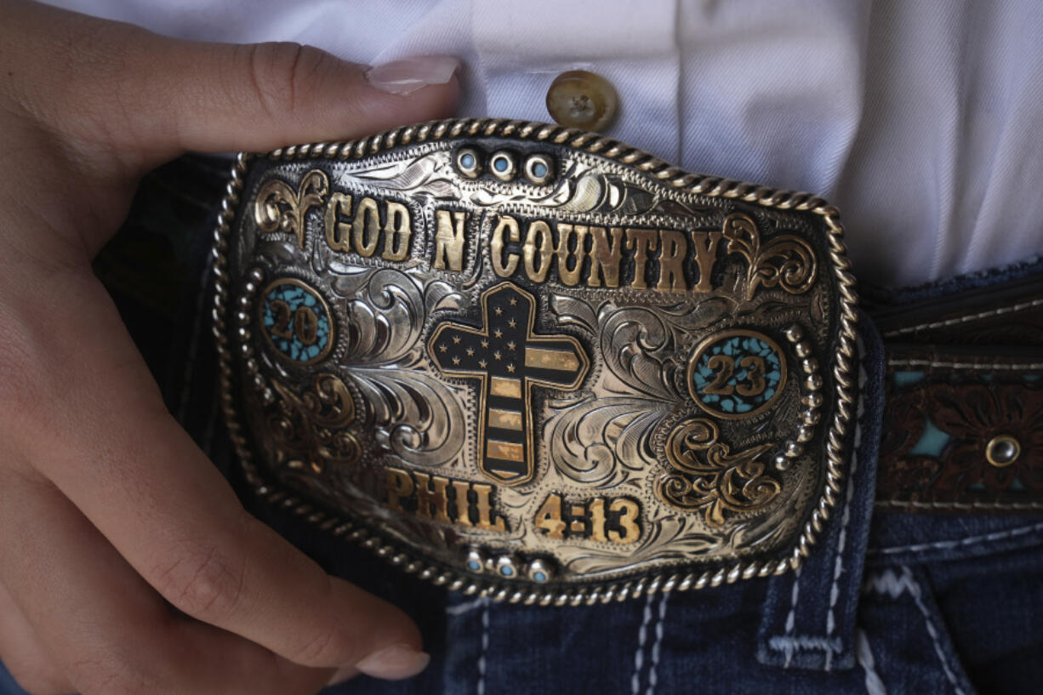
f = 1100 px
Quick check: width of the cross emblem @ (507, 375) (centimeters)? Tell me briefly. Probably around 2.4 cm.
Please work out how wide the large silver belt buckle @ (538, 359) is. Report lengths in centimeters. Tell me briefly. I'd put it at 10.5 cm.
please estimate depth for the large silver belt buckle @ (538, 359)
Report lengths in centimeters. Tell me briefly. Around 17.6 cm.
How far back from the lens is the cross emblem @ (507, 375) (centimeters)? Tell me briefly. 17.9 cm.
